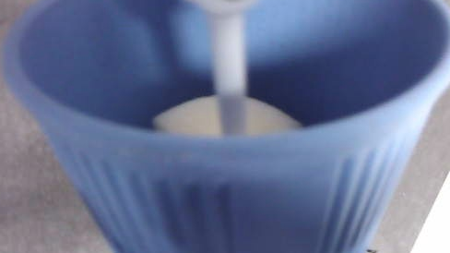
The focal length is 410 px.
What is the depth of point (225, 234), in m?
0.068
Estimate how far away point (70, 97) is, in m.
0.088
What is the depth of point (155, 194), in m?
0.063
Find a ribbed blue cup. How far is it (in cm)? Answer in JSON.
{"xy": [239, 236], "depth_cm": 6.8}
